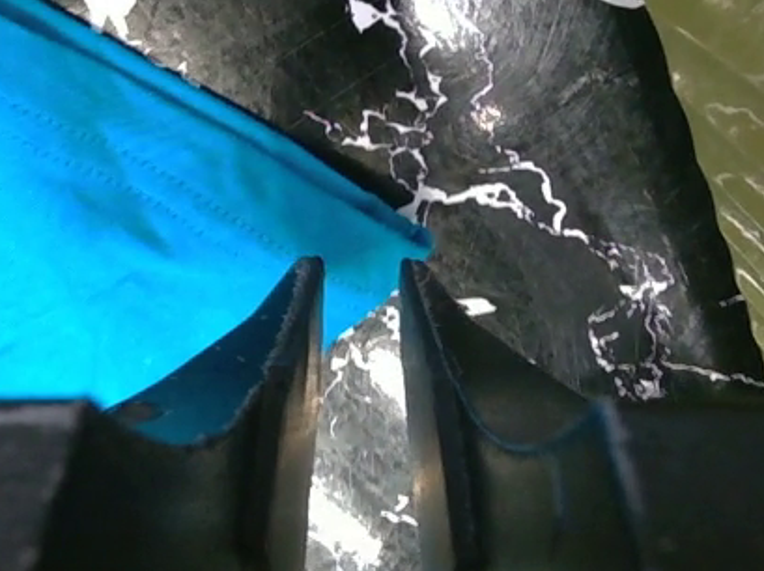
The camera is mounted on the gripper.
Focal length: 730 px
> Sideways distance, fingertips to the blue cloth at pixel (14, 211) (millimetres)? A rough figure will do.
Left 74 mm.
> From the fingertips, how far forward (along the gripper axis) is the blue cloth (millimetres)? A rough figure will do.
15 mm.
